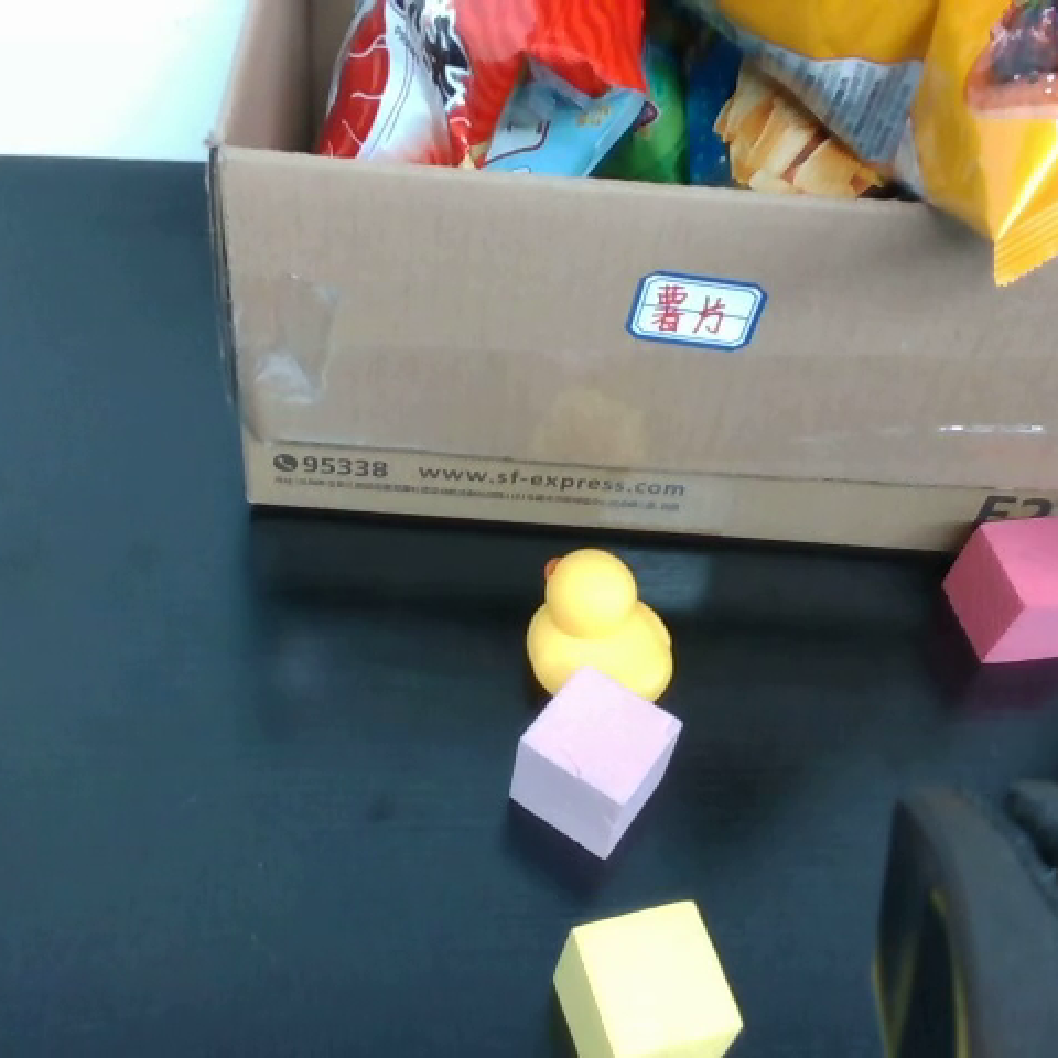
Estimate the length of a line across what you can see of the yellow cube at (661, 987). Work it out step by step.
True size: about 4.8 cm
Edge pixels: (560, 1011), (724, 973)
Size in pixels = sqrt((724 - 560)^2 + (1011 - 973)^2) = 168 px
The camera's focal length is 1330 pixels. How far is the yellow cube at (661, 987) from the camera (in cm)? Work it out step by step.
Depth = focal length * true size / size in pixels = 1330 * 4.8 / 168 = 38.0 cm
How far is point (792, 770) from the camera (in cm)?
44.4
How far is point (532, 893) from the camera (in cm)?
40.8
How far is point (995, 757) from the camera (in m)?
0.453
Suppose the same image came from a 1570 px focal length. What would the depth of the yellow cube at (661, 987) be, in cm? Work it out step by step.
Depth = focal length * true size / size in pixels = 1570 * 4.8 / 168 = 44.9 cm
